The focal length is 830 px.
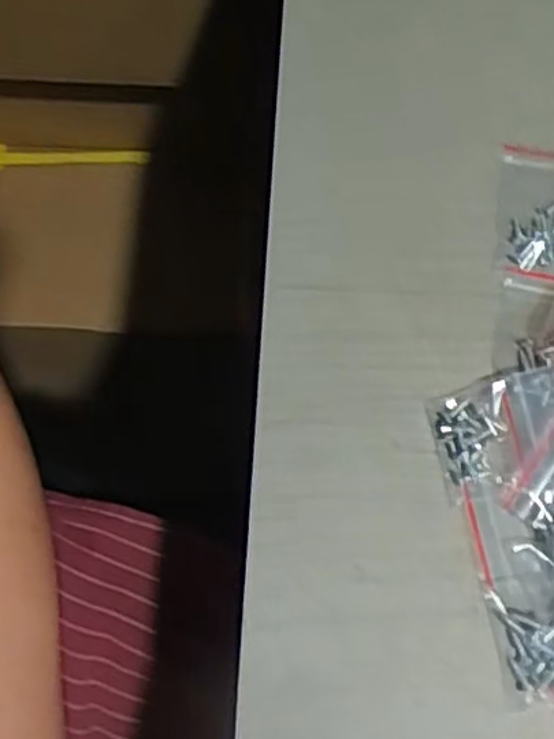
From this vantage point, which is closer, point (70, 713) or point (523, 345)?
point (523, 345)

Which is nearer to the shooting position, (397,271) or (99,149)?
(397,271)

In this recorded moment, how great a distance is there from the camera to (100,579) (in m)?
0.435

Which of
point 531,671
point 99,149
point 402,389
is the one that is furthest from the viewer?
point 99,149

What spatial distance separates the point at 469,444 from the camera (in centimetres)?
28.8

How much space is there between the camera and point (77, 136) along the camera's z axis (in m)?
0.866

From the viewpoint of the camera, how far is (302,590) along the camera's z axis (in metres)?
0.280

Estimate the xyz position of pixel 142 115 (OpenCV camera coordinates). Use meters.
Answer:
(-0.132, -0.251, 0.820)

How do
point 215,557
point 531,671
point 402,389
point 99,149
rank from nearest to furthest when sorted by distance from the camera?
point 531,671
point 402,389
point 215,557
point 99,149

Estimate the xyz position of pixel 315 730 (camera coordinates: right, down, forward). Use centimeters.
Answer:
(1.3, 11.2, 26.9)

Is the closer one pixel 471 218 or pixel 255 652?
pixel 255 652

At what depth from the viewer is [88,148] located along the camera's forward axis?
0.878 meters

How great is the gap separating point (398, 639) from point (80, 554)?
220 mm

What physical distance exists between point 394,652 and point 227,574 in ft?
0.493

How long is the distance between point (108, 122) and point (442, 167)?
589 millimetres

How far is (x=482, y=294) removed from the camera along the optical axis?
31.0 cm

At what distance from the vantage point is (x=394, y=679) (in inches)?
10.65

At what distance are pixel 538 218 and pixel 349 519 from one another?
137mm

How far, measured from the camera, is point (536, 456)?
11.14 inches

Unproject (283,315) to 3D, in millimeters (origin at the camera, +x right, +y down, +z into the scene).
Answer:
(3, -21, 314)

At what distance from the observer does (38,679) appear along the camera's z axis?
1.373 ft

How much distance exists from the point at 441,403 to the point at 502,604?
2.77 inches
